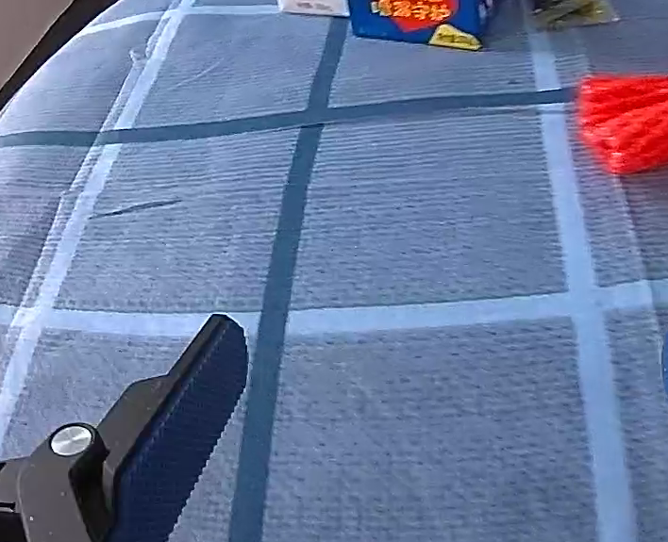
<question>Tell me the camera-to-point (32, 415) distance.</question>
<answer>Roughly 7.7 in from the viewpoint.</answer>
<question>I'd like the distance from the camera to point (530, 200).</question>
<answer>Looks like 8.2 in.</answer>
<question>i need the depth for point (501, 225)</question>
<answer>Around 8.1 in.</answer>
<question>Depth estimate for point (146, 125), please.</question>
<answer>Estimated at 11.0 in.</answer>
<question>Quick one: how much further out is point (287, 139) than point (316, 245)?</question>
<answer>Something like 1.4 in.</answer>
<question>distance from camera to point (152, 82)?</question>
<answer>11.8 in, roughly.</answer>
